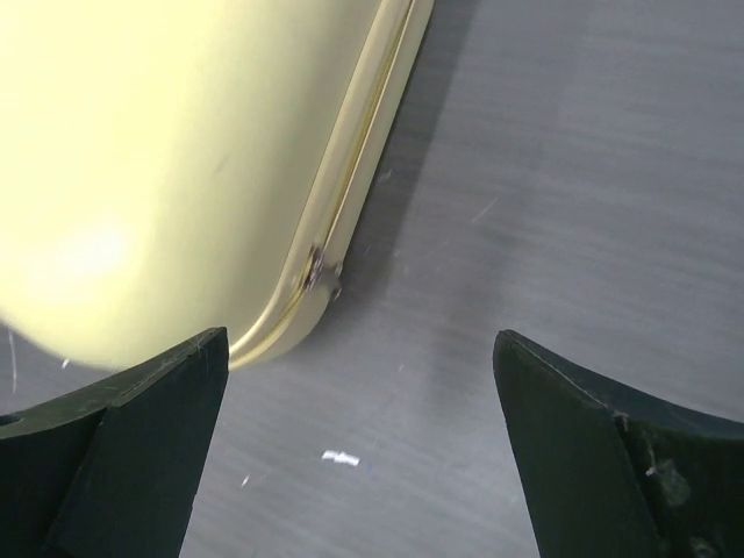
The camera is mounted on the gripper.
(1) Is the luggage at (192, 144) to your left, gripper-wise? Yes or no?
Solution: yes
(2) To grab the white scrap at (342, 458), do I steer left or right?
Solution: left
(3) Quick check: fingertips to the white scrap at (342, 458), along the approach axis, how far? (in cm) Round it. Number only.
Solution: 5
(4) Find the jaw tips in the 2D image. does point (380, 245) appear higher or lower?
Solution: higher
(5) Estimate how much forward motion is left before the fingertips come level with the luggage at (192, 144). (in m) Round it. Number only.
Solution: 0.11
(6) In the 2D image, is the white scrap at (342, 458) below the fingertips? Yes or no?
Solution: yes
